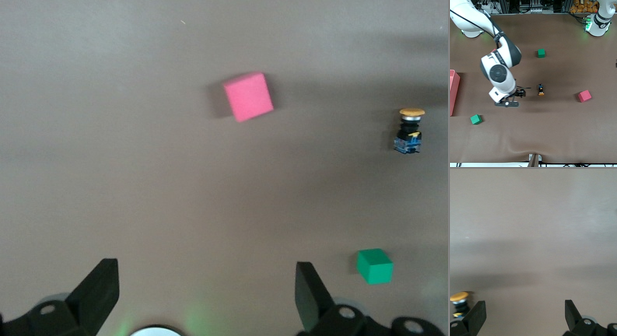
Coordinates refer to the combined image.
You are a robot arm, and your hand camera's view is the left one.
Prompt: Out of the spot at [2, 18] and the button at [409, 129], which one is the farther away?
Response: the button at [409, 129]

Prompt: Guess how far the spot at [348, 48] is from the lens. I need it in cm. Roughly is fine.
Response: 50 cm

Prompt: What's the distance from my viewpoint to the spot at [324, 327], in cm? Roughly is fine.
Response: 10 cm

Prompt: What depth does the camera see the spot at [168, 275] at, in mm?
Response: 642 mm

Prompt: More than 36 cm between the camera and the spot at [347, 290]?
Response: yes

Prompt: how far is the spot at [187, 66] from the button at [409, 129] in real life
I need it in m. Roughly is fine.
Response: 0.41 m

